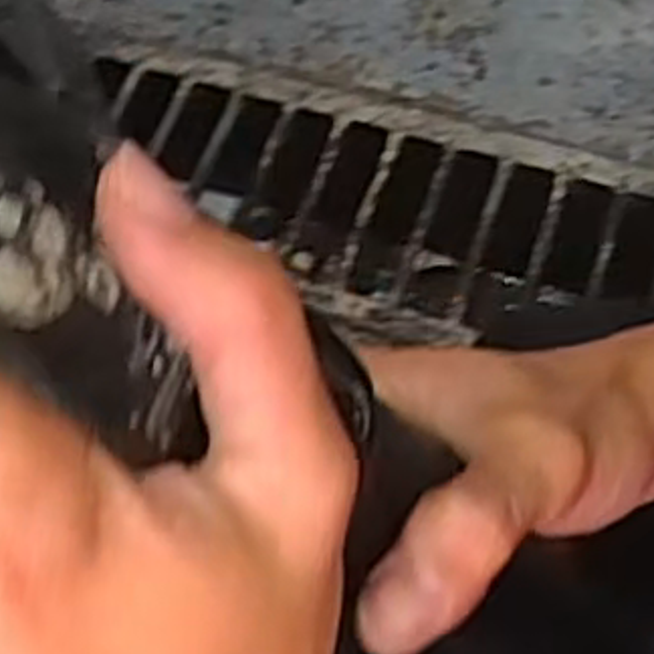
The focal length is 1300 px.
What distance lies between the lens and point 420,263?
50.20 inches

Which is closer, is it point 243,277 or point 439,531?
point 243,277

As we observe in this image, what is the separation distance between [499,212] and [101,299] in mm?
923

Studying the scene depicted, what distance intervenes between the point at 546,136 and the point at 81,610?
95.9 centimetres

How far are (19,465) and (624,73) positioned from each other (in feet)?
3.302

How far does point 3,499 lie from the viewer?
186mm

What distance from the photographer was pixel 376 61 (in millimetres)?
1153

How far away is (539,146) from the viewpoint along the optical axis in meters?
1.103

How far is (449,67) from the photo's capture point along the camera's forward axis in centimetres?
114.2

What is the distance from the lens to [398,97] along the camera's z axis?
1.136 meters

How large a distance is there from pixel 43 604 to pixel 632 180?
0.942 meters

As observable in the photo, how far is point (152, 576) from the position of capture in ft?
0.658

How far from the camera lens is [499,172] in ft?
3.629

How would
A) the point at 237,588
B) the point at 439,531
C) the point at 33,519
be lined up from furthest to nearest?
the point at 439,531 > the point at 237,588 > the point at 33,519

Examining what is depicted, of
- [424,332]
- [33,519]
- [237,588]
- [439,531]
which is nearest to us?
[33,519]

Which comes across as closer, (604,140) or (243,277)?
(243,277)

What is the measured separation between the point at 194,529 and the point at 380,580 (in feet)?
0.230

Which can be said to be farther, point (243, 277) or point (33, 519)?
point (243, 277)

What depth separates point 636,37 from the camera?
1130 mm

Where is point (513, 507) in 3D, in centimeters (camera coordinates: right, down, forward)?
(3.9, 3.8, 27.4)

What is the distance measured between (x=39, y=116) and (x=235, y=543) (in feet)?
0.267

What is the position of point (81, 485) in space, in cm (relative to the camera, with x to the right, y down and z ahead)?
(-3.5, 2.3, 19.4)

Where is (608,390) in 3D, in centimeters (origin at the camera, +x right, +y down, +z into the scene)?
(7.2, 1.6, 32.9)
